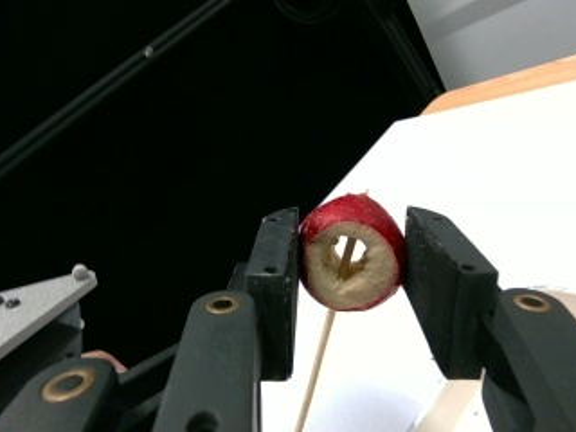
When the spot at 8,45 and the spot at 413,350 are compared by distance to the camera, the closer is the spot at 413,350.
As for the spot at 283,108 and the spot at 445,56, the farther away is the spot at 445,56.
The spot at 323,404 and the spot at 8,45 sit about 1243 millimetres from each other.
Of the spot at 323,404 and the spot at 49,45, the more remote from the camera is the spot at 49,45.
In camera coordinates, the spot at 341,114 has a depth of 1439 millimetres.
